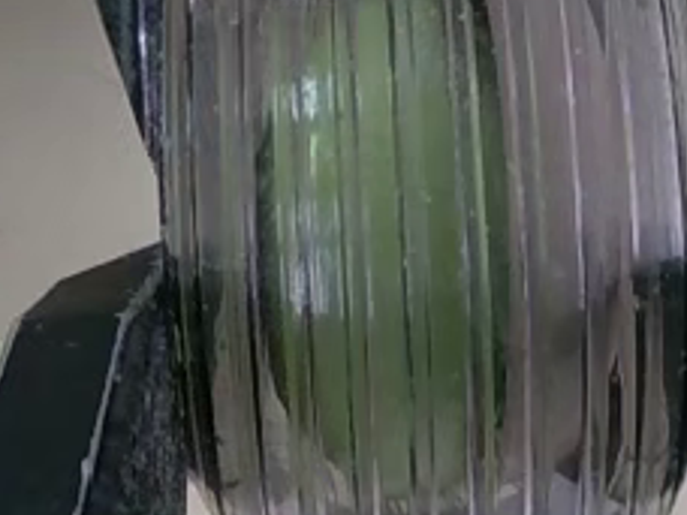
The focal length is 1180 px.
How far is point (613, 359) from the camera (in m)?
0.088
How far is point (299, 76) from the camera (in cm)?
8.8
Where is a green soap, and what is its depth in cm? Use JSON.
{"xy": [384, 191], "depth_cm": 8.6}
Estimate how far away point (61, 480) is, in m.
0.067
